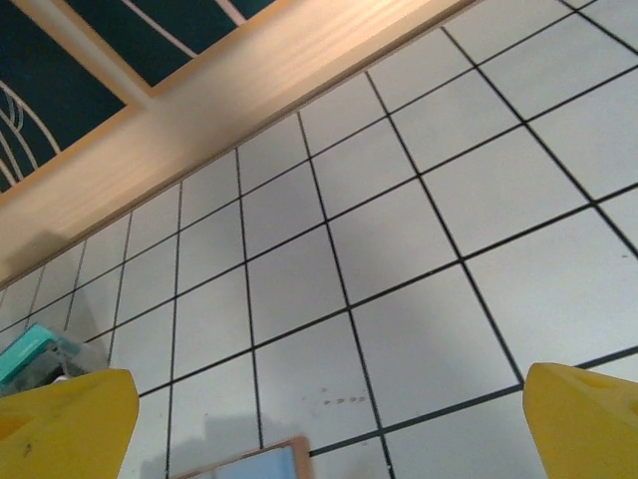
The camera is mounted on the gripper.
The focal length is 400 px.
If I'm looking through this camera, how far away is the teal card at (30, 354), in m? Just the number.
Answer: 0.423
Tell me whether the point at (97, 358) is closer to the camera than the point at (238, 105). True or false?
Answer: True.
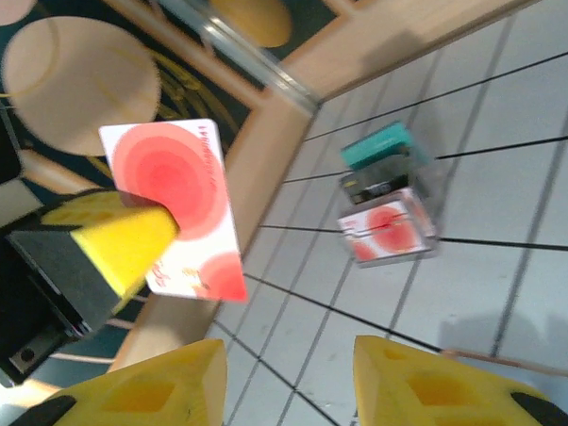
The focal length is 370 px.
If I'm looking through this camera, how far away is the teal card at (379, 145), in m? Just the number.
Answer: 0.402
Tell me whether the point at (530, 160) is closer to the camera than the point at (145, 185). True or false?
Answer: False.
